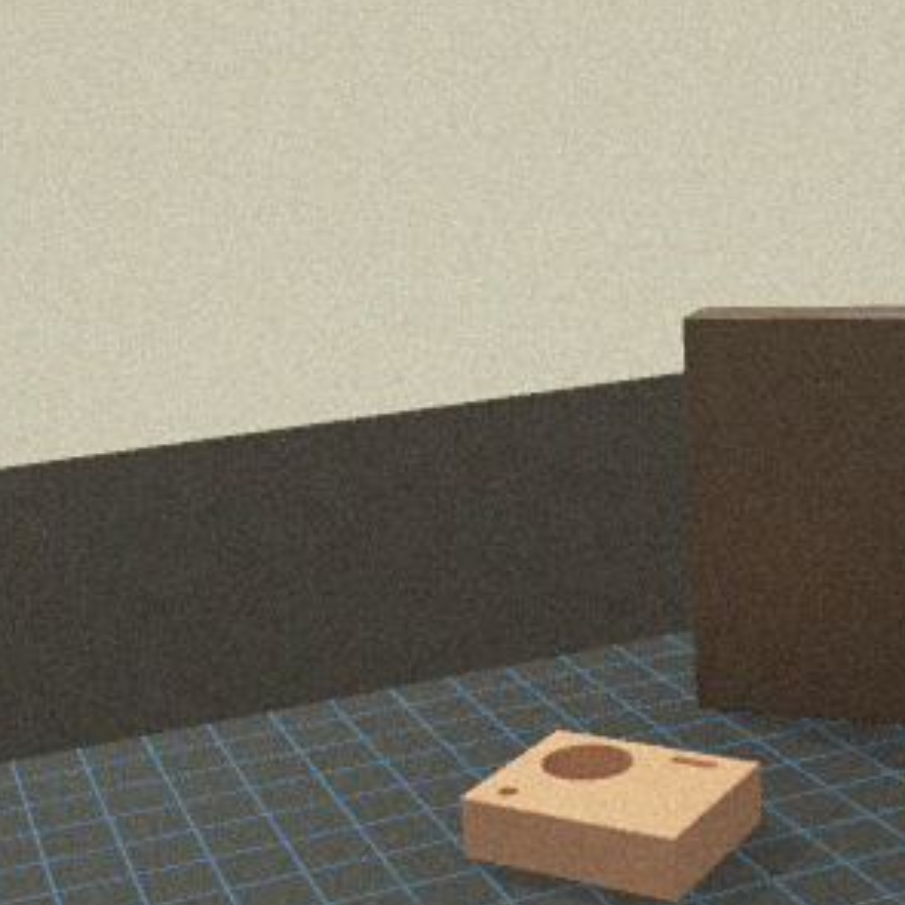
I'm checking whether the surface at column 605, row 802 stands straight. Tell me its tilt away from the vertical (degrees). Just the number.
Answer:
90
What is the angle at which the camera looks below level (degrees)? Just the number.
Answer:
12
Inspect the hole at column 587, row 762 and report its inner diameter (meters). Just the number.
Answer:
0.032
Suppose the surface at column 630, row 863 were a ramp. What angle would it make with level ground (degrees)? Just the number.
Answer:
90
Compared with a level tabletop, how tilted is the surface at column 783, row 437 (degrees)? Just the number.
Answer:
90
